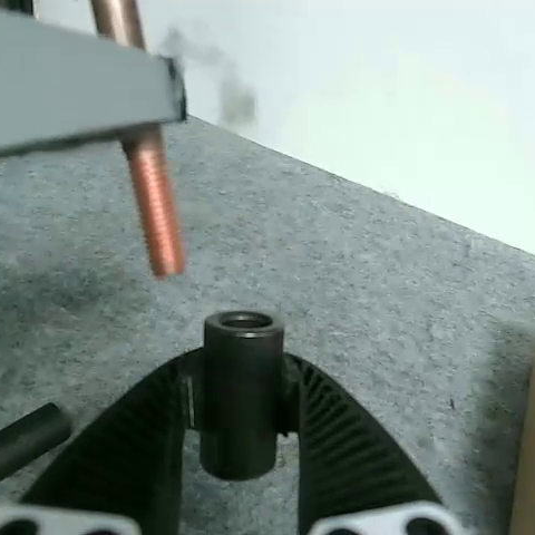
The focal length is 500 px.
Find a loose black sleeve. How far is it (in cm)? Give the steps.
Pixel: (20, 441)
Endpoints: (12, 423), (33, 460)
Apparent span = sqrt((33 - 12)^2 + (460 - 423)^2) = 43 px
True span ≈ 1.7 cm
Depth = focal length * true span / apparent span = 500 * 1.7 / 43 = 19.8 cm
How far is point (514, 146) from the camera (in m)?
0.406
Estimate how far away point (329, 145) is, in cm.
49.5
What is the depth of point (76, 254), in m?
0.328
